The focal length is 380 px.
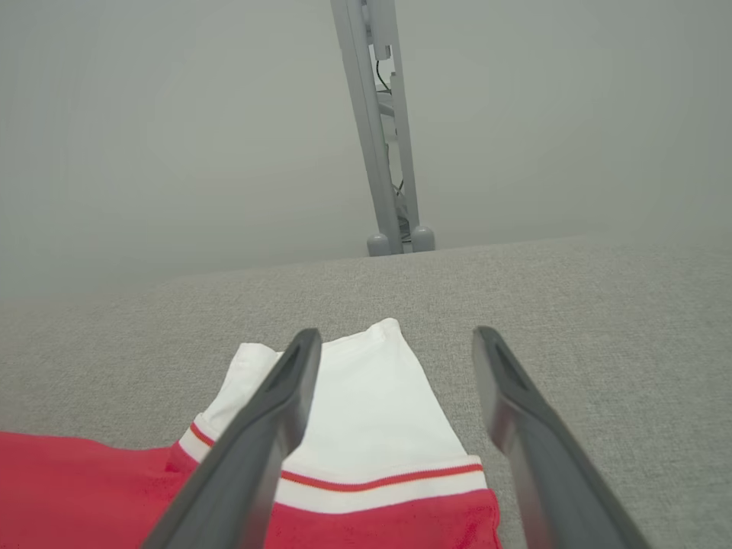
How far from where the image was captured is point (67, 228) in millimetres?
689

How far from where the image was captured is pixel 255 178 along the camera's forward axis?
1.997 ft

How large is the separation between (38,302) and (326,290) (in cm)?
33.5

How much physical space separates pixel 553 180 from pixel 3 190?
0.888 m

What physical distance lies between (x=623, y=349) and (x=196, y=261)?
0.682m

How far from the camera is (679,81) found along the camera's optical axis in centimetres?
46.8

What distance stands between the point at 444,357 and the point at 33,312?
428mm

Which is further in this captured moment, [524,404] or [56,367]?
[56,367]

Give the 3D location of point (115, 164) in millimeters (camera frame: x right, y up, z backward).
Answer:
(-384, 168, -613)

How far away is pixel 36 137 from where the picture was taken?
1.962ft

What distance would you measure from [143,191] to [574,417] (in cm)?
68.0

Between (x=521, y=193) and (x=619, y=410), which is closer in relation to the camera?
(x=619, y=410)

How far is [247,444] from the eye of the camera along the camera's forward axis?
6.9cm

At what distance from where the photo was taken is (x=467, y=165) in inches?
22.61

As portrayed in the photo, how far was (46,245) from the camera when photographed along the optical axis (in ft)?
2.341

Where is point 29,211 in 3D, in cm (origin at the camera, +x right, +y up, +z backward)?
(-57.2, 10.6, -67.3)

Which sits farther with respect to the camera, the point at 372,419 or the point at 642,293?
the point at 642,293

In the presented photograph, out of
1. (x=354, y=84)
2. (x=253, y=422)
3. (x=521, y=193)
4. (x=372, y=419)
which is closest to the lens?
(x=253, y=422)

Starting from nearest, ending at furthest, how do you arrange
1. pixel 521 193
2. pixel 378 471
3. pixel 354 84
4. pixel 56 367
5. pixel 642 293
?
pixel 378 471, pixel 642 293, pixel 56 367, pixel 354 84, pixel 521 193

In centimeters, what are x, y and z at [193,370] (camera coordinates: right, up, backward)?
(-11.9, -6.7, -26.3)

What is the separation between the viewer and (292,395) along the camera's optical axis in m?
0.081

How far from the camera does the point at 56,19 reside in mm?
506

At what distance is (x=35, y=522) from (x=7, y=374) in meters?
0.182
